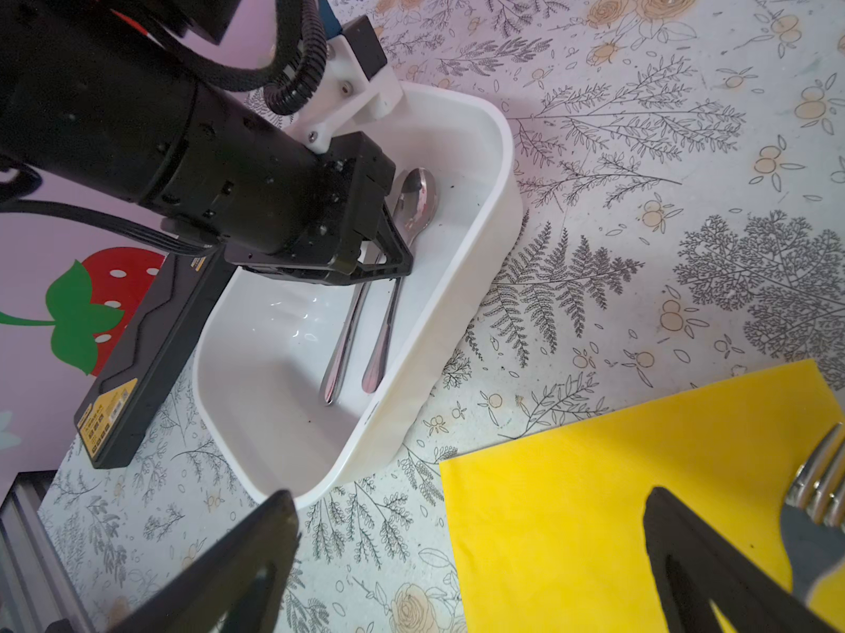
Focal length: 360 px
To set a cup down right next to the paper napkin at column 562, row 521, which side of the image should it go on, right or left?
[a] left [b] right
b
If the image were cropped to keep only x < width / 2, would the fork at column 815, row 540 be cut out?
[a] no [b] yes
b
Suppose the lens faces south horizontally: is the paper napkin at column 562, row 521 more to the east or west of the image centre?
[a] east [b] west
b
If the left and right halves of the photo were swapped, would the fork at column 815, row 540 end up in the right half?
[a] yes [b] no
b
